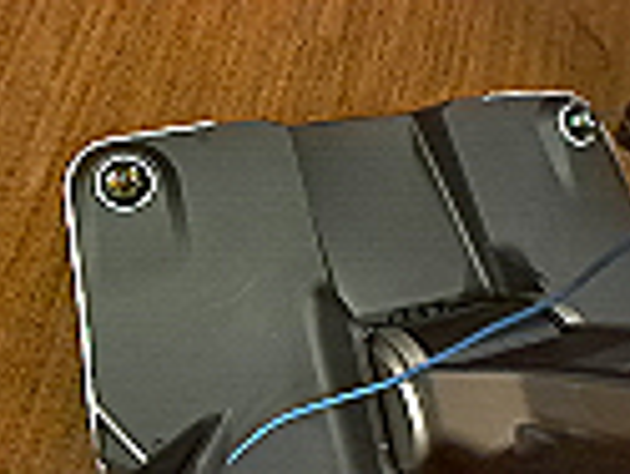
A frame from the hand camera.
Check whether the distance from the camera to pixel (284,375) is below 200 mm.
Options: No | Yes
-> No
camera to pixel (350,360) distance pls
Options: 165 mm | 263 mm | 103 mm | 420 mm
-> 420 mm
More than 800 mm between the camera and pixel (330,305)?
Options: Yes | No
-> No
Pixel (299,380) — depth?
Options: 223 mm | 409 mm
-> 409 mm
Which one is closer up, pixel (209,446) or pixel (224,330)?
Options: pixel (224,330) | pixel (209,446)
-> pixel (209,446)
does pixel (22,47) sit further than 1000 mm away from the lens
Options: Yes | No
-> No
